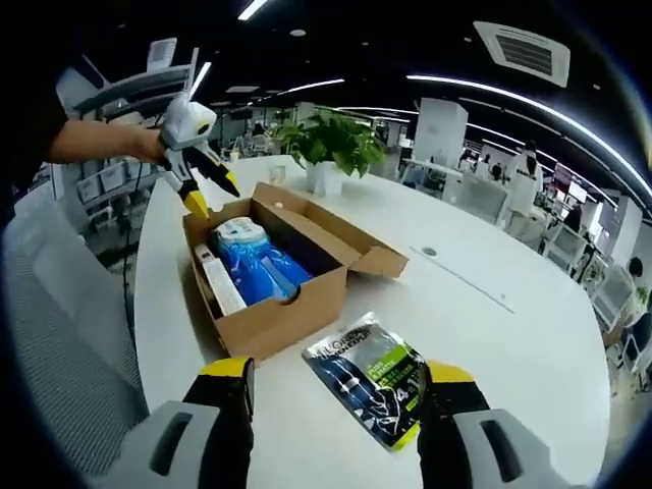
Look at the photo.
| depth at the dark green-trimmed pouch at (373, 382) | 0.212 m |
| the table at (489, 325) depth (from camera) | 0.296 m |
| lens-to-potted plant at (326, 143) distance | 0.615 m |
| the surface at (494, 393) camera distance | 0.188 m |
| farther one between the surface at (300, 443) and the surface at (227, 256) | the surface at (227, 256) |
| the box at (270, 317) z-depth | 0.196 m |
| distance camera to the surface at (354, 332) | 0.272 m |
